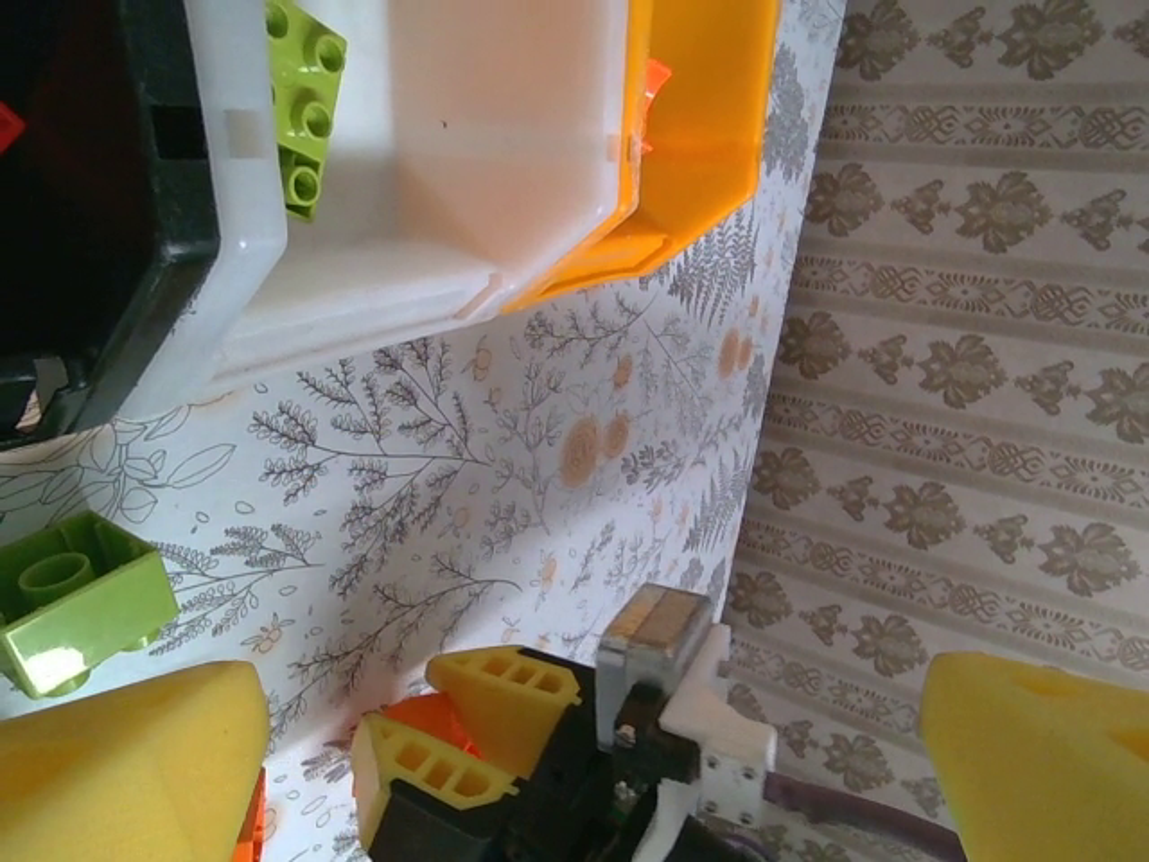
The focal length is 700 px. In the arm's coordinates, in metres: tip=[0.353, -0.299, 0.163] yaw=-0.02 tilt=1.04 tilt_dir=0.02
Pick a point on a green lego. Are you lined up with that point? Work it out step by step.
Green lego: pixel (85, 591)
Where the gripper would land if lowered vertically: (57, 457)
Offset right in the picture ≈ -0.014 m (measured in the arm's xy plane; from this camera angle, the point appears right of the landing spot)
Offset up in the picture ≈ -0.017 m
Picture right, in the arm's axes = (cos(yaw), sin(yaw)) = (cos(-0.02), sin(-0.02)) = (1.000, -0.020)
Picture up, in the arm's axes = (-sin(yaw), cos(yaw)) = (0.020, 1.000)
Move = offset right · picture right + offset up · picture up = -0.014 · (1.000, -0.020) + (-0.017) · (0.020, 1.000) = (-0.014, -0.017) m
Target = tip + move = (0.353, -0.299) + (-0.014, -0.017) = (0.339, -0.316) m
Distance to move = √((-0.014)² + (-0.017)²) = 0.022 m
Lined up (within 0.02 m)? 0.022 ≥ 0.02, so no
